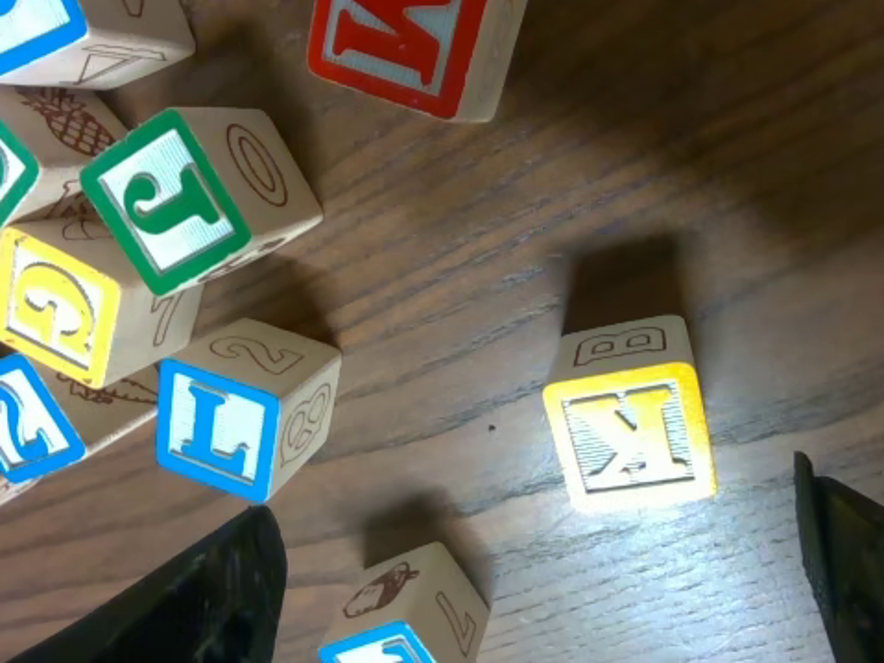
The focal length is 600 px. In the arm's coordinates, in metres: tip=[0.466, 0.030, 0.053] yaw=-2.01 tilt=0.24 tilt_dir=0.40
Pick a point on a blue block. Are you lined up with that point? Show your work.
Blue block: at (0, 396)
Spot straight below the gripper: (552, 460)
Offset right in the picture ≈ -0.137 m
Offset up in the picture ≈ 0.004 m
Picture right, in the arm's axes = (cos(yaw), sin(yaw)) = (cos(-2.01), sin(-2.01)) = (-0.425, -0.905)
Picture up, in the arm's axes = (-sin(yaw), cos(yaw)) = (0.905, -0.425)
Move = offset right * picture right + offset up * picture up = -0.137 * (-0.425, -0.905) + 0.004 * (0.905, -0.425) = (0.062, 0.122) m
Target = tip + move = (0.466, 0.030) + (0.062, 0.122) = (0.528, 0.152) m
Length of the move = sqrt(0.062^2 + 0.122^2) = 0.137 m
Lined up (within 0.02 m)? 0.137 >= 0.02, so no
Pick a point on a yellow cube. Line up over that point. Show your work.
Yellow cube: at (624, 403)
Spot straight below the gripper: (552, 460)
Offset right in the picture ≈ 0.013 m
Offset up in the picture ≈ 0.014 m
Picture right, in the arm's axes = (cos(yaw), sin(yaw)) = (cos(-2.01), sin(-2.01)) = (-0.425, -0.905)
Picture up, in the arm's axes = (-sin(yaw), cos(yaw)) = (0.905, -0.425)
Move = offset right * picture right + offset up * picture up = 0.013 * (-0.425, -0.905) + 0.014 * (0.905, -0.425) = (0.007, -0.018) m
Target = tip + move = (0.466, 0.030) + (0.007, -0.018) = (0.473, 0.012) m
Length of the move = sqrt(0.007^2 + (-0.018)^2) = 0.019 m
Lined up before moving (within 0.02 m)? 0.019 < 0.02, so yes
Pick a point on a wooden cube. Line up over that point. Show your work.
Wooden cube: at (250, 383)
Spot straight below the gripper: (552, 460)
Offset right in the picture ≈ -0.069 m
Offset up in the picture ≈ 0.012 m
Picture right, in the arm's axes = (cos(yaw), sin(yaw)) = (cos(-2.01), sin(-2.01)) = (-0.425, -0.905)
Picture up, in the arm's axes = (-sin(yaw), cos(yaw)) = (0.905, -0.425)
Move = offset right * picture right + offset up * picture up = -0.069 * (-0.425, -0.905) + 0.012 * (0.905, -0.425) = (0.040, 0.057) m
Target = tip + move = (0.466, 0.030) + (0.040, 0.057) = (0.506, 0.087) m
Length of the move = sqrt(0.040^2 + 0.057^2) = 0.070 m
Lined up before moving (within 0.02 m)? 0.070 >= 0.02, so no
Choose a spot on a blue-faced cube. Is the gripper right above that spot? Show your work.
Blue-faced cube: at (37, 41)
Spot straight below the gripper: (552, 460)
Offset right in the picture ≈ -0.101 m
Offset up in the picture ≈ 0.082 m
Picture right, in the arm's axes = (cos(yaw), sin(yaw)) = (cos(-2.01), sin(-2.01)) = (-0.425, -0.905)
Picture up, in the arm's axes = (-sin(yaw), cos(yaw)) = (0.905, -0.425)
Move = offset right * picture right + offset up * picture up = -0.101 * (-0.425, -0.905) + 0.082 * (0.905, -0.425) = (0.117, 0.057) m
Target = tip + move = (0.466, 0.030) + (0.117, 0.057) = (0.583, 0.087) m
Length of the move = sqrt(0.117^2 + 0.057^2) = 0.130 m
Lined up (within 0.02 m)? 0.130 >= 0.02, so no
